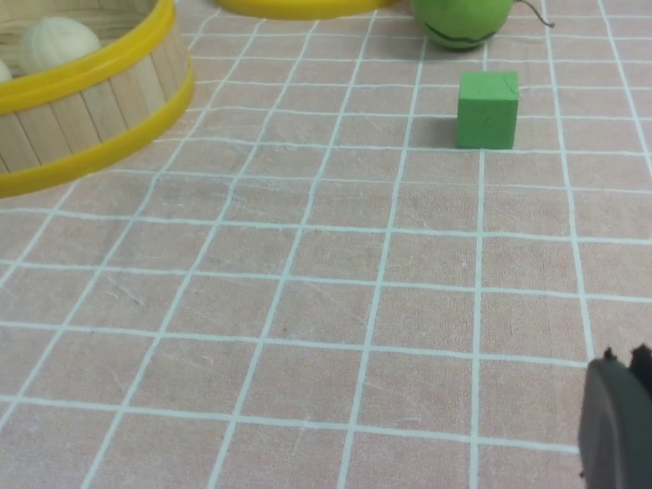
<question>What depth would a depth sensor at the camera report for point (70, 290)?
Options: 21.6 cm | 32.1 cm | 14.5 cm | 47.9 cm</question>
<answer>32.1 cm</answer>
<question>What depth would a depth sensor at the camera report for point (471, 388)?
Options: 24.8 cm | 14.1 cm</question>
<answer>24.8 cm</answer>
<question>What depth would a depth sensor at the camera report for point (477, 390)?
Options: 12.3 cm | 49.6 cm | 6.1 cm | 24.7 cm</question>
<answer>24.7 cm</answer>
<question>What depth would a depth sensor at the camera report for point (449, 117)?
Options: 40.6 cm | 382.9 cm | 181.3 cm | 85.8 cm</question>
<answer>40.6 cm</answer>
